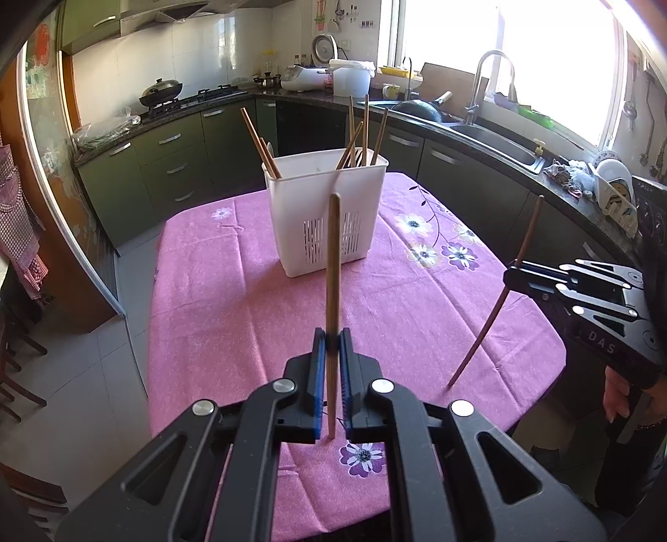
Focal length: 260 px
The distance from the camera to the spot at pixel (372, 256) exceeds that to the spot at pixel (482, 372) by 5.3in.
